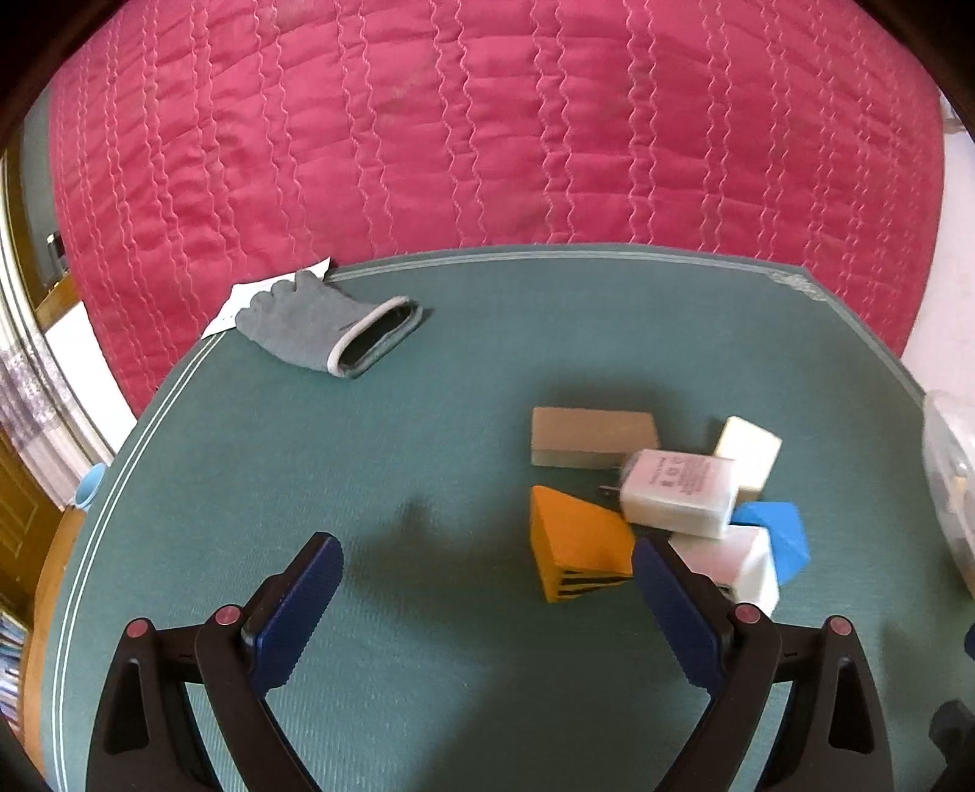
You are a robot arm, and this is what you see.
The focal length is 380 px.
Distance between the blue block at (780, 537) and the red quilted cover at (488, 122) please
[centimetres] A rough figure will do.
42 centimeters.
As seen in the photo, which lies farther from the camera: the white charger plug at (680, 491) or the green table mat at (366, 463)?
The green table mat.
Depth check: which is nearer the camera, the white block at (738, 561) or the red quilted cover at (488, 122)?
The white block.
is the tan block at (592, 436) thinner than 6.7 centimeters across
Yes.
